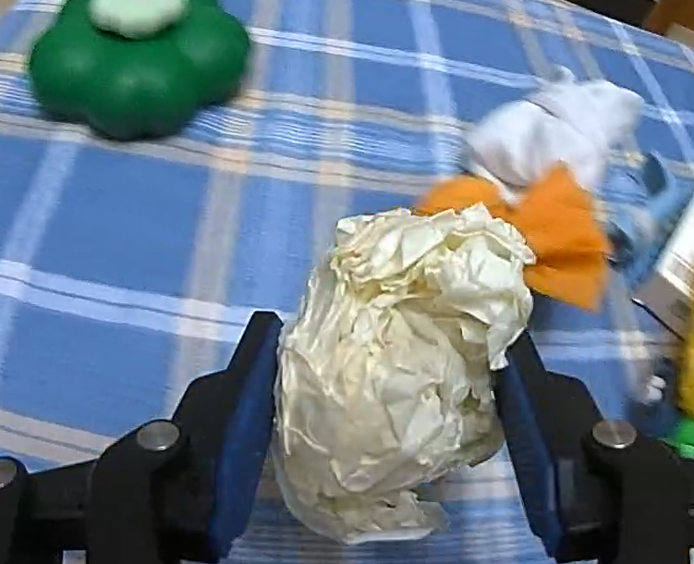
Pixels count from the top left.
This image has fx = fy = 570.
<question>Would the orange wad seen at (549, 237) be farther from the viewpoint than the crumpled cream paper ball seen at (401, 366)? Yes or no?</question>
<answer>yes</answer>
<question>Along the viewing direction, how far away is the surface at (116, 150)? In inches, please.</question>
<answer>7.8 in</answer>
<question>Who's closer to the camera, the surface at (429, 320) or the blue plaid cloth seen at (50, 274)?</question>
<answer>the surface at (429, 320)</answer>
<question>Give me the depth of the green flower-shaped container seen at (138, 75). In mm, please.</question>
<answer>188 mm</answer>
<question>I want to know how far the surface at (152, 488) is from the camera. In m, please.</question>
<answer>0.072 m</answer>
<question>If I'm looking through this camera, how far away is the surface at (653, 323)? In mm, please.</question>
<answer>202 mm</answer>
